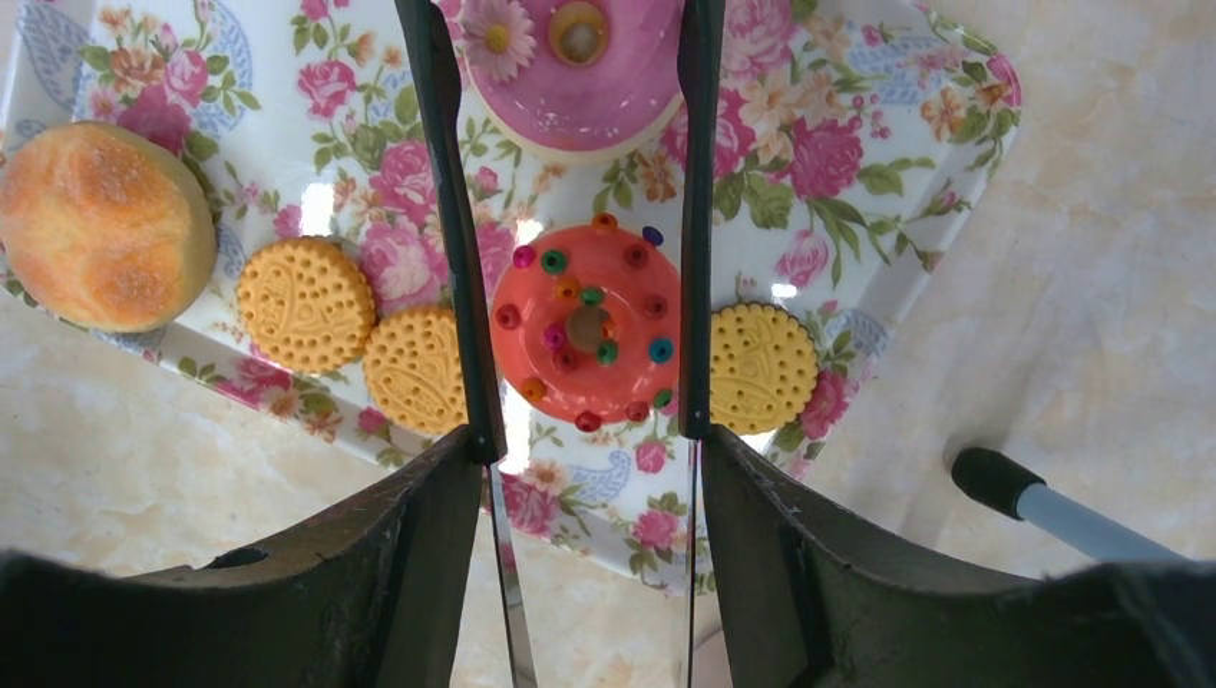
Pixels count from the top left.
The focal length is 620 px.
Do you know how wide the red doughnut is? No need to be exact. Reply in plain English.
That'd be about 0.06 m.
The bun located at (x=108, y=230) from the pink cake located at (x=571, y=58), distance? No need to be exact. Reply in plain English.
Best guess: 0.15 m.
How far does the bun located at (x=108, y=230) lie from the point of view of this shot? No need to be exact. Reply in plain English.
Maybe 0.19 m.
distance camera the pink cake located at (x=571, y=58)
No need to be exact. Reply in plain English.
Somewhere near 0.17 m.
